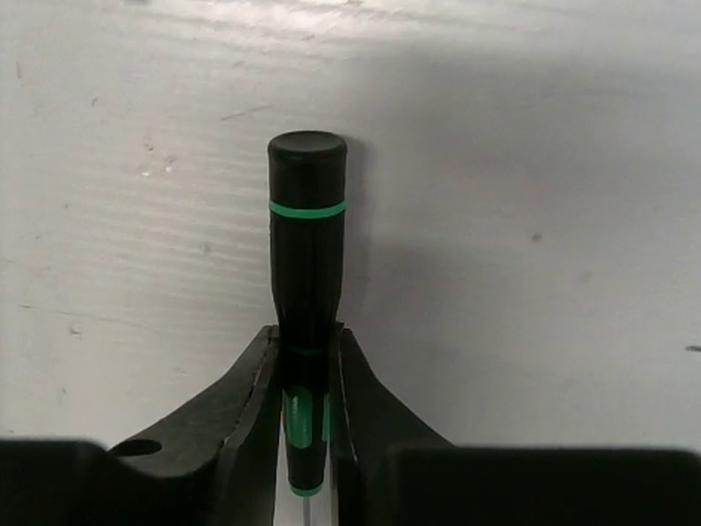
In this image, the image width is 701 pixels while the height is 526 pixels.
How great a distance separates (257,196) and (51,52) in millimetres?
59

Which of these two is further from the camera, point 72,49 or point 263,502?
point 72,49

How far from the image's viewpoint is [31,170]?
146 mm

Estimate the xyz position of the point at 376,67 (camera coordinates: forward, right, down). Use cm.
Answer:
(13.2, 0.6, -4.4)

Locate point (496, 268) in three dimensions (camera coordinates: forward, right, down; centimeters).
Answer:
(14.6, 3.6, 0.1)

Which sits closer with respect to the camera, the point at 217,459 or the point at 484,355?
the point at 217,459

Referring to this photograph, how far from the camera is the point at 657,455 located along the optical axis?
3.4 centimetres

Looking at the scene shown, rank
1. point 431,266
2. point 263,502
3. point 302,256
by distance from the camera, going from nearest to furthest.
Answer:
point 263,502, point 302,256, point 431,266

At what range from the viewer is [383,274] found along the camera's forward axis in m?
0.148

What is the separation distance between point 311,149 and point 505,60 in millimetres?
50

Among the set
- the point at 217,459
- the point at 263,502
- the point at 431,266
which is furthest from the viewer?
the point at 431,266

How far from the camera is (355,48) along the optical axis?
131mm

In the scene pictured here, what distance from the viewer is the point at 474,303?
14.9cm

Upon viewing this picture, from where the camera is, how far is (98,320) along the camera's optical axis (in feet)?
0.520

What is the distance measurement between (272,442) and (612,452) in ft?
0.282

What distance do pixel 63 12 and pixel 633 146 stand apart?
13.4 centimetres

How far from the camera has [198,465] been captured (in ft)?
0.208

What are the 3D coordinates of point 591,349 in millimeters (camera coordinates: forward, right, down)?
(151, 62, 22)

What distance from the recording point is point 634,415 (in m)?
0.156

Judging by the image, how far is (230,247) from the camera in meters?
0.149

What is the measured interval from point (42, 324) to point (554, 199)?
0.141 meters

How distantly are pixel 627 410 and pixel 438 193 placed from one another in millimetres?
79
